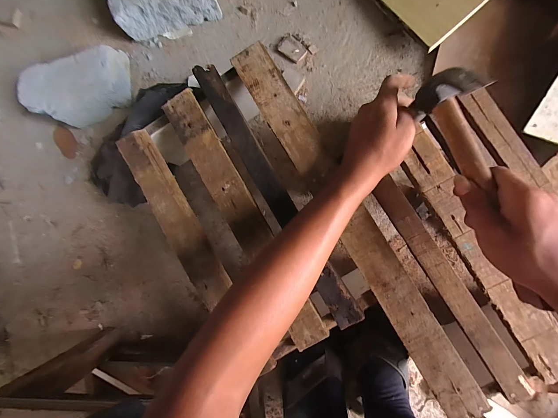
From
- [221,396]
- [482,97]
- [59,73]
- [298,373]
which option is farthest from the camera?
[59,73]

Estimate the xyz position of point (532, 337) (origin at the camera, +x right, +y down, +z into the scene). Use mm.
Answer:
(304, 154, 299)

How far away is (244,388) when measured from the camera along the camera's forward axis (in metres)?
0.20

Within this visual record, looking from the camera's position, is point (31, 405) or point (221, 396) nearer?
point (221, 396)

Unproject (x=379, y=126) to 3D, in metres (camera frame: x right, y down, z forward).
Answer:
(0.110, -0.090, 0.273)

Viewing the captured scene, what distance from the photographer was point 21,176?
0.60 metres

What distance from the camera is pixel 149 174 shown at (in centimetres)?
35.9

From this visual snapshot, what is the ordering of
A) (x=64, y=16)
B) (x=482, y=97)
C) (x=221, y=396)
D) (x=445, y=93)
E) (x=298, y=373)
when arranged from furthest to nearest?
(x=64, y=16), (x=298, y=373), (x=482, y=97), (x=445, y=93), (x=221, y=396)

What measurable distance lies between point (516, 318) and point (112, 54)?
0.80 meters

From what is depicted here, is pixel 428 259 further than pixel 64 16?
No

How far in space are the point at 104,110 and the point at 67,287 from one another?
401 mm

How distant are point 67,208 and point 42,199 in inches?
3.08

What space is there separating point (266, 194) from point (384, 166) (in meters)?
0.15

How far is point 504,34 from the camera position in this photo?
1.440ft

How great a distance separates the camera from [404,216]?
0.33 metres

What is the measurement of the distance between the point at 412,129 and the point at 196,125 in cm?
27.5

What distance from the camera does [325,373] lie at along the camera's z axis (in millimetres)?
442

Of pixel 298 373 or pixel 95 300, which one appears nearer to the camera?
pixel 298 373

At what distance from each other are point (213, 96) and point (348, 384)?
1.939 feet

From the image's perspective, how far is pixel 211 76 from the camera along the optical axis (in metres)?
0.35

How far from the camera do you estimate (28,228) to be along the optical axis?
1.928 ft

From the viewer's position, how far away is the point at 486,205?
0.24 m

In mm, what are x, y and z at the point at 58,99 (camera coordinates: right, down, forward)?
(-455, -226, 521)
